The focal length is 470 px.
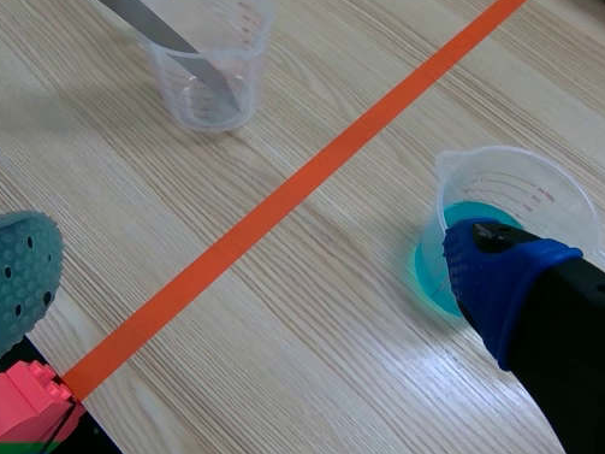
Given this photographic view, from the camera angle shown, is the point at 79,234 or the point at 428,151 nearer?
the point at 79,234

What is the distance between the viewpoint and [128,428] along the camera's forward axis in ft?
0.923

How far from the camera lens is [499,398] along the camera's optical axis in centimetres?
30.9

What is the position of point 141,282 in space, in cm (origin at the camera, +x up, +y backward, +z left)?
(-3.7, -31.7, 10.9)

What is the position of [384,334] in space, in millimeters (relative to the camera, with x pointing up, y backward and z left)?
(-72, -318, -55)

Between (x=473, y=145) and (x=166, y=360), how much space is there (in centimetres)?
28.7

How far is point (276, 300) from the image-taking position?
0.320 m

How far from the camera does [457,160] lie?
278 mm

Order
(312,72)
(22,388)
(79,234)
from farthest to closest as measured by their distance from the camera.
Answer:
1. (312,72)
2. (79,234)
3. (22,388)

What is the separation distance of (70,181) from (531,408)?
1.165ft

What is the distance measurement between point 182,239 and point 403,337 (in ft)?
0.547

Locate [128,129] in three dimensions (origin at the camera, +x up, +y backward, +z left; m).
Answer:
(0.076, -0.361, 0.135)

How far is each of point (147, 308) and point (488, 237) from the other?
0.858 feet

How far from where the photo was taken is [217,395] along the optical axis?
0.293 metres

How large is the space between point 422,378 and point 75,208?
26.6cm

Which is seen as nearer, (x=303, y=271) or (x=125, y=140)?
(x=303, y=271)

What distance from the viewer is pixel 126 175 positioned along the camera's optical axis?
34.6cm

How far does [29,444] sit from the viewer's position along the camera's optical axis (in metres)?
0.261

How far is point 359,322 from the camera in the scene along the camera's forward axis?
32.0 centimetres

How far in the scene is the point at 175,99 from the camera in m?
0.323

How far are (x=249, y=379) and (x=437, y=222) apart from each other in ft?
0.499

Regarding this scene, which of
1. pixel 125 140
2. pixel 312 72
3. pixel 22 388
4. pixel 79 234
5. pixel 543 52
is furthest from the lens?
pixel 543 52

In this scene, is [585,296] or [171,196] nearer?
[585,296]
